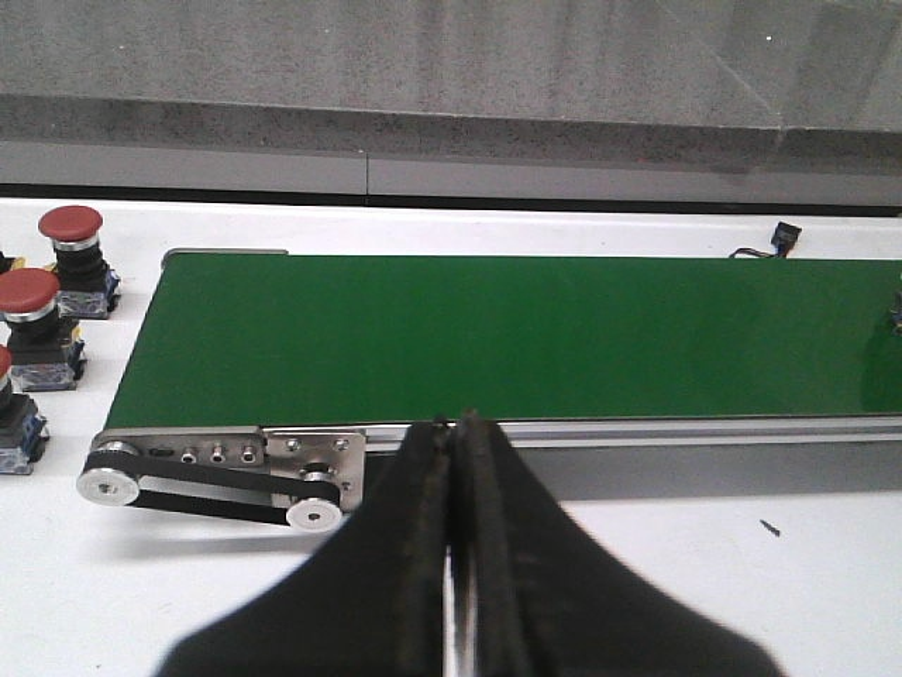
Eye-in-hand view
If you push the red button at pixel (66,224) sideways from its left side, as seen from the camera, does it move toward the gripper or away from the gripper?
toward the gripper
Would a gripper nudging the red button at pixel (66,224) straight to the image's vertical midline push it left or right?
right
